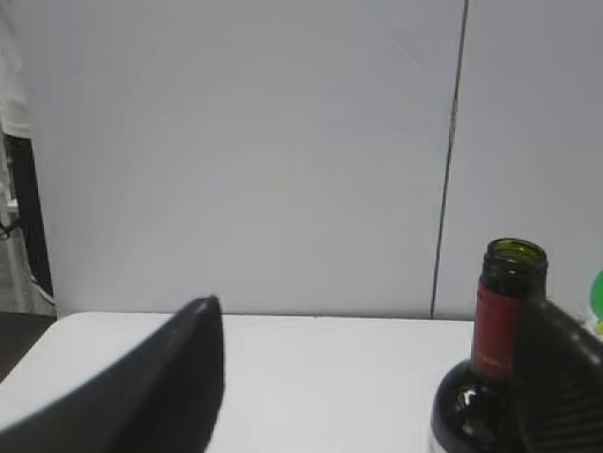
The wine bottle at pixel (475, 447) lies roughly 7.1 inches from the fingertips.
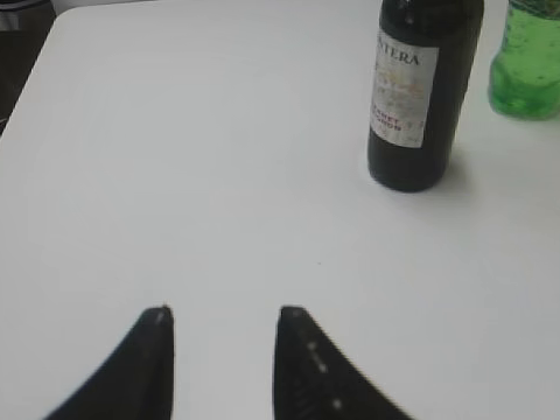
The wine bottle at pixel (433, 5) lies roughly 12.0 inches from the fingertips.
